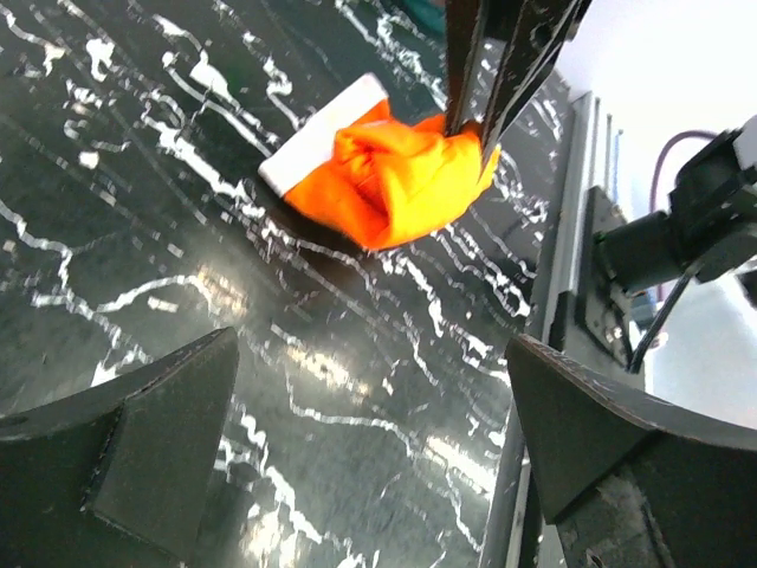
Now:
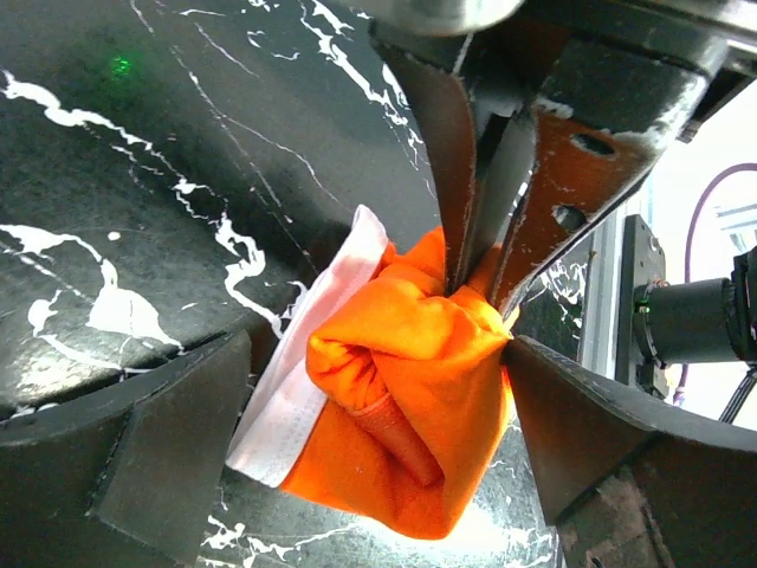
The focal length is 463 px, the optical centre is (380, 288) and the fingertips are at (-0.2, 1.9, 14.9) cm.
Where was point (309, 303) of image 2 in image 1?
[318, 118]
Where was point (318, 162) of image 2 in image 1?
[331, 55]
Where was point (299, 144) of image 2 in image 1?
[319, 43]
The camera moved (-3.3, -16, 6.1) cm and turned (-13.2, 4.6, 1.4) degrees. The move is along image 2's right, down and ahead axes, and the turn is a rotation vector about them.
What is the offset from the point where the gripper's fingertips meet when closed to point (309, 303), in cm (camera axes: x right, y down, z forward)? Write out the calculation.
In image 1: (318, 118)
Lens distortion: small
With the camera's turn undone = (318, 118) rotated by (13.2, -4.6, -1.4) degrees = (263, -19)
Parallax in y = -19 - 303 = -322 px
Pixels from centre = -19 - 288 = -307 px
Depth = (focal length * move down - pixels from centre * move ahead) / parallax = (463 * (-16) - (-307) * 6.1) / (-322) = (-7408 - (-1872.7)) / (-322) = -5535.3 / (-322) = 17.2 cm
Right of the camera = (x - centre x) * depth / focal length = (309 - 380) * 17.2 / 463 = -2.6 cm
Down from the camera = (y - centre y) * depth / focal length = (303 - 288) * 17.2 / 463 = 0.6 cm
Offset = (right, down, depth) - fingertips = (-2.6, 0.6, 17.2) - (-0.2, 1.9, 14.9) = (-2.4, -1.3, 2.3) cm
Between the fingers? no
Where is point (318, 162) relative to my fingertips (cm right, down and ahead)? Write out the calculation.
In image 1: (331, 55)
Lens distortion: small
With the camera's turn undone = (331, 55) rotated by (13.2, -4.6, -1.4) degrees = (273, -102)
Parallax in y = -102 - 162 = -264 px
Pixels from centre = -102 - 288 = -390 px
Depth = (focal length * move down - pixels from centre * move ahead) / parallax = (463 * (-16) - (-390) * 6.1) / (-264) = (-7408 - (-2379)) / (-264) = -5029 / (-264) = 19.0 cm
Right of the camera = (x - centre x) * depth / focal length = (318 - 380) * 19.0 / 463 = -2.5 cm
Down from the camera = (y - centre y) * depth / focal length = (162 - 288) * 19.0 / 463 = -5.2 cm
Offset = (right, down, depth) - fingertips = (-2.5, -5.2, 19.0) - (-0.2, 1.9, 14.9) = (-2.3, -7.1, 4.1) cm
Between the fingers? no
